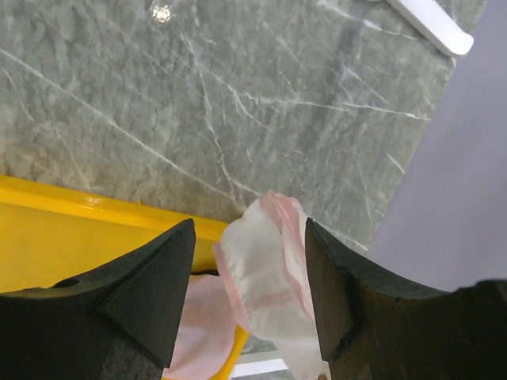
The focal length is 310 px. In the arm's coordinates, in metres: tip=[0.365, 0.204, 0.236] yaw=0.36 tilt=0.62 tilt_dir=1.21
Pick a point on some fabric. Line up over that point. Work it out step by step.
Fabric: at (204, 340)
Where the gripper would land: (168, 127)
Offset right in the picture ≈ 0.005 m
Offset up in the picture ≈ -0.270 m
Picture right, in the arm's axes = (cos(yaw), sin(yaw)) = (cos(0.36), sin(0.36)) = (0.936, 0.352)
Picture up, in the arm's axes = (-sin(yaw), cos(yaw)) = (-0.352, 0.936)
Move = offset right × picture right + offset up × picture up = 0.005 × (0.936, 0.352) + (-0.270) × (-0.352, 0.936) = (0.100, -0.251) m
Goal = tip + move = (0.365, 0.204) + (0.100, -0.251) = (0.465, -0.047) m
Distance to move = √(0.100² + (-0.251)²) = 0.270 m
Already lined up (within 0.02 m)? 0.270 ≥ 0.02, so no
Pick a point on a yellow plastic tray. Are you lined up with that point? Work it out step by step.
Yellow plastic tray: at (60, 233)
Where the gripper would land: (168, 127)
Offset right in the picture ≈ -0.126 m
Offset up in the picture ≈ -0.101 m
Picture right, in the arm's axes = (cos(yaw), sin(yaw)) = (cos(0.36), sin(0.36)) = (0.936, 0.352)
Picture up, in the arm's axes = (-sin(yaw), cos(yaw)) = (-0.352, 0.936)
Move = offset right × picture right + offset up × picture up = -0.126 × (0.936, 0.352) + (-0.101) × (-0.352, 0.936) = (-0.082, -0.139) m
Goal = tip + move = (0.365, 0.204) + (-0.082, -0.139) = (0.283, 0.065) m
Distance to move = √((-0.082)² + (-0.139)²) = 0.161 m
Lined up (within 0.02 m)? 0.161 ≥ 0.02, so no
